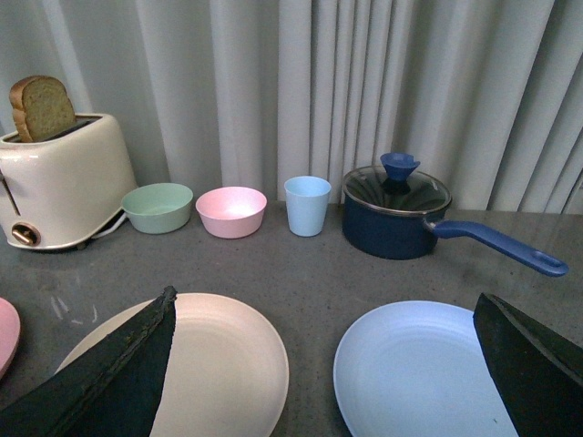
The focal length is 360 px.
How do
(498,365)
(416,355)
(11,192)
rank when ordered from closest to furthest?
(498,365) → (416,355) → (11,192)

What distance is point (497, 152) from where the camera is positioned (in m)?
0.62

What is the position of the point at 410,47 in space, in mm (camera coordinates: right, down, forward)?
(185, -274, 564)

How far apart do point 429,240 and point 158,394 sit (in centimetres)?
51.1

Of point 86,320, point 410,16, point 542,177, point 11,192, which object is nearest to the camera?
point 86,320

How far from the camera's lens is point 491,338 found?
0.302 ft

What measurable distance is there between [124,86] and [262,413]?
58.5 centimetres

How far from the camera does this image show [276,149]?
682 millimetres

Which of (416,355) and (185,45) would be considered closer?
(416,355)

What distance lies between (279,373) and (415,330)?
0.565 ft

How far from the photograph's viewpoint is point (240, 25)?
0.55 m

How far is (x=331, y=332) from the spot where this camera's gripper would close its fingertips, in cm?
34.5

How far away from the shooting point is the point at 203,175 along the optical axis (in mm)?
717

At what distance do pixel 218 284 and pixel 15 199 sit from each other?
0.30 m

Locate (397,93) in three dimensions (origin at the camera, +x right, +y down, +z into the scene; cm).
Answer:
(17.3, -21.2, 59.0)

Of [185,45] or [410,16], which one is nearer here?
[410,16]

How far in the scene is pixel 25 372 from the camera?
37.1 cm

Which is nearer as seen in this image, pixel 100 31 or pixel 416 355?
pixel 416 355

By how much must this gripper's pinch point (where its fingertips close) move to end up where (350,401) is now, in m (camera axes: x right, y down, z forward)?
(0.047, 0.143, 0.235)

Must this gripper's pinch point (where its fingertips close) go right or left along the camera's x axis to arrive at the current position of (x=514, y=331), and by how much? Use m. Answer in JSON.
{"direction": "right", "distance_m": 0.043}

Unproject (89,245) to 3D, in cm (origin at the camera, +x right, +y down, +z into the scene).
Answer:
(-31.6, 3.5, 56.4)

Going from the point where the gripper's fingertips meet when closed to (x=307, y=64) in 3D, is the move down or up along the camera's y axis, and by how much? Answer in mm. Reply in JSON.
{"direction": "up", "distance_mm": 269}

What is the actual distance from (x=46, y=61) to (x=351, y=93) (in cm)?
51.7

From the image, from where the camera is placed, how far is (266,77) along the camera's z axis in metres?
0.61

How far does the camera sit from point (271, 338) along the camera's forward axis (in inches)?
14.96

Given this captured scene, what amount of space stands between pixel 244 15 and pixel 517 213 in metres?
0.60

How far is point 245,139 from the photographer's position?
643 mm
